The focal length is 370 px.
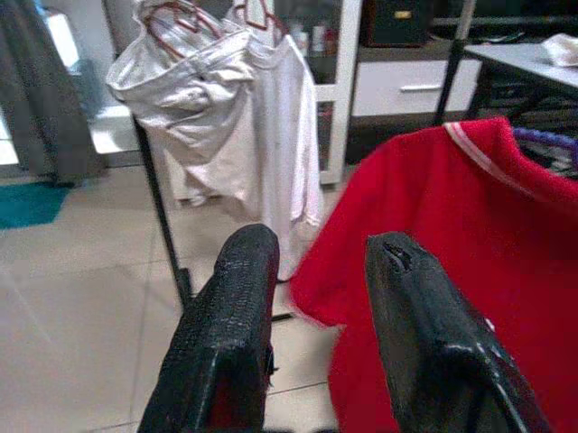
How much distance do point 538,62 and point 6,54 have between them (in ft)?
4.93

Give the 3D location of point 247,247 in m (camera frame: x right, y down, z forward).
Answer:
(-0.011, 0.007, 0.087)

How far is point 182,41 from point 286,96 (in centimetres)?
26.5

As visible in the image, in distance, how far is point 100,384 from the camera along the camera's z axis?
0.86 m

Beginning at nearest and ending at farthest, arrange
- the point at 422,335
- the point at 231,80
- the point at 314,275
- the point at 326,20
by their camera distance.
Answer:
1. the point at 422,335
2. the point at 314,275
3. the point at 231,80
4. the point at 326,20

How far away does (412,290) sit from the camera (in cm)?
7.0

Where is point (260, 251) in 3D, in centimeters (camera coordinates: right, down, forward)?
(-0.8, 0.8, 8.6)

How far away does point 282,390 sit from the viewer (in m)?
0.84

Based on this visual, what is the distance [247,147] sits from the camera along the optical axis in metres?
0.64

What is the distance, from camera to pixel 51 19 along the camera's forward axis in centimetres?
126.7

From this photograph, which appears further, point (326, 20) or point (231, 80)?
point (326, 20)

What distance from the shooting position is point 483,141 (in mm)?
287

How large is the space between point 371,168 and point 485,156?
11.6 cm

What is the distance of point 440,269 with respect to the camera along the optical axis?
0.248 feet

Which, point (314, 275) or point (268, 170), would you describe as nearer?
point (314, 275)

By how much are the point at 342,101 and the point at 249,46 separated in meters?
0.74

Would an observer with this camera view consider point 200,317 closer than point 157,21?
Yes

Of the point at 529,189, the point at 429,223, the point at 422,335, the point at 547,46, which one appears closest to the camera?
the point at 422,335

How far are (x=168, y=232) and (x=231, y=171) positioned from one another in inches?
10.63

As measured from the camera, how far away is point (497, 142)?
0.907ft

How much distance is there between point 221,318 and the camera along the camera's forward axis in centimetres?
6.3

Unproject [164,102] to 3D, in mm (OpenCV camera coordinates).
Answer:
(-203, -179, 577)

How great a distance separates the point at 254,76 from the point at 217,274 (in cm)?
57.8
